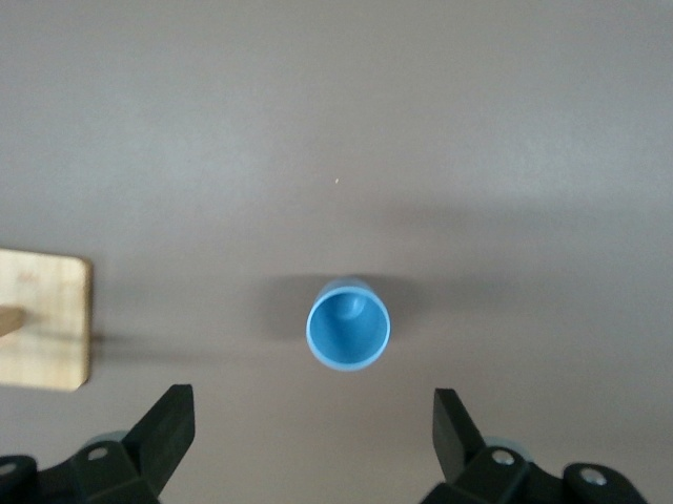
does the gripper need to shift left to line up with the cup
nope
Please report the distance between the lens and the cup. No need to be exact. Spell it out.
four hundred eighty-one millimetres
